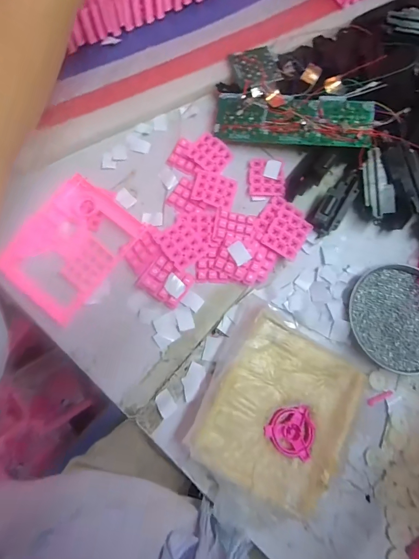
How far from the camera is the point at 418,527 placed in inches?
14.66

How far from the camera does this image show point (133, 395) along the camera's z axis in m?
0.392

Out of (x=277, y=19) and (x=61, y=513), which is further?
(x=277, y=19)

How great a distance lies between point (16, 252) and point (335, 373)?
1.404 ft

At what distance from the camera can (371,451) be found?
1.288 ft

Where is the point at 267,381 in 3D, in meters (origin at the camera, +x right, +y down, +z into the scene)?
(0.069, 0.118, 0.381)

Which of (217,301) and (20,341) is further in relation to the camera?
(20,341)

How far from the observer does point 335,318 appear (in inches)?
16.20

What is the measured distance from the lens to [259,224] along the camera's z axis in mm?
427

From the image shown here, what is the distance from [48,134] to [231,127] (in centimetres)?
26.0

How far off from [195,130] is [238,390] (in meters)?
0.367

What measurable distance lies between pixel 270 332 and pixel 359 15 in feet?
1.768

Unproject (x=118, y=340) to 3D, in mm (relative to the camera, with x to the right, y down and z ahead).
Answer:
(-115, 75, 404)

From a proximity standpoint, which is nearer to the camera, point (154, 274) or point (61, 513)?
point (61, 513)

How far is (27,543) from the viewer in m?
0.179

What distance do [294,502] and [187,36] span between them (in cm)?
66.7

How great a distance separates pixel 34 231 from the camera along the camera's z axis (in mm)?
416

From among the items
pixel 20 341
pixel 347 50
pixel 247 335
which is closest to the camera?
pixel 247 335

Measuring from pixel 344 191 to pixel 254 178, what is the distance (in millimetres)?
126

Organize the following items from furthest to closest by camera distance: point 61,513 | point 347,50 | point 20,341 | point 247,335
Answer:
point 20,341 > point 347,50 > point 247,335 > point 61,513

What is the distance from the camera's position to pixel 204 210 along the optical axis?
430 millimetres

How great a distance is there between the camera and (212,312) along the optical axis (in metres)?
0.412

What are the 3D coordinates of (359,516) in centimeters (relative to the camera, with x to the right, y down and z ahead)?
(17.3, 26.9, 38.3)
